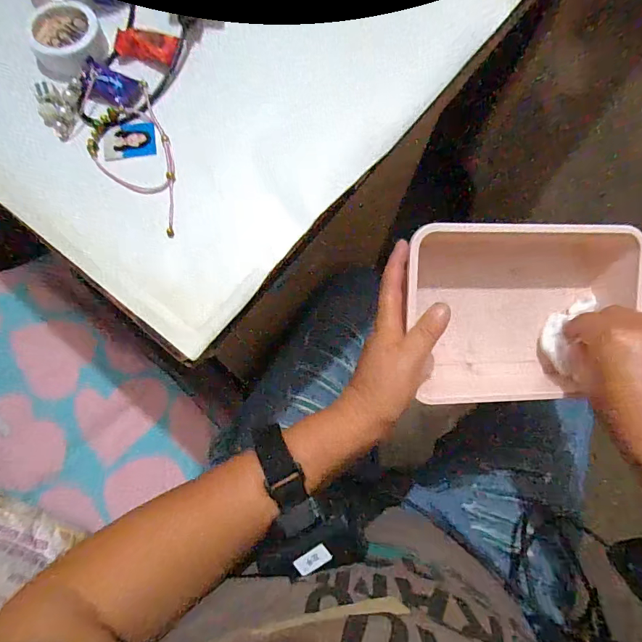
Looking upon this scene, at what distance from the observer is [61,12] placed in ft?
1.012

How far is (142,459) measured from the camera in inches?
20.77

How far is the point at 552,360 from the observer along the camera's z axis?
379mm

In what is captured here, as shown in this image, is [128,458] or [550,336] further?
[128,458]

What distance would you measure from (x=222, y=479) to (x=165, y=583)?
7.2 centimetres

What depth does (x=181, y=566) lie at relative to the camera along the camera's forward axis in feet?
0.902

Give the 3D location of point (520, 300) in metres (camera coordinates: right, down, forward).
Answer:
(0.183, -0.019, 0.383)

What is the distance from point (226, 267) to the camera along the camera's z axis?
0.942 feet

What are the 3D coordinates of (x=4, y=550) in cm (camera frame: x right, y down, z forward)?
(-29.0, 21.1, 38.7)

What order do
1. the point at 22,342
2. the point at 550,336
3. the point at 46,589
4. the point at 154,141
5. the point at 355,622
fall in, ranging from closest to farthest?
the point at 355,622 → the point at 46,589 → the point at 154,141 → the point at 550,336 → the point at 22,342

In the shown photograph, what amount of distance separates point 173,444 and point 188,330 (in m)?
0.323

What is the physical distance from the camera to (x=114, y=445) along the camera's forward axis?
1.733 feet

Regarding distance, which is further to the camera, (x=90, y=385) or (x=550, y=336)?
(x=90, y=385)

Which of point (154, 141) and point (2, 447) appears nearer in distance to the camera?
point (154, 141)

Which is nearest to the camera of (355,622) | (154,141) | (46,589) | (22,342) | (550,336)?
(355,622)

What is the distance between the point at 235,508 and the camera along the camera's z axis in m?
0.301

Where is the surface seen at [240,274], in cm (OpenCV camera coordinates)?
(-5.5, -3.2, 28.7)

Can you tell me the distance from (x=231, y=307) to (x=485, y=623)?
0.253 metres

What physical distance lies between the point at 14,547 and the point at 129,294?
1.003ft

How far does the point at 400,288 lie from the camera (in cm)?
33.8

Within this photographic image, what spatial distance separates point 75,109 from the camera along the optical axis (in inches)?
11.85

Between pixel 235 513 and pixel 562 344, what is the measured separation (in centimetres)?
31.0

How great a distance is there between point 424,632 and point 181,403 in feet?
1.354
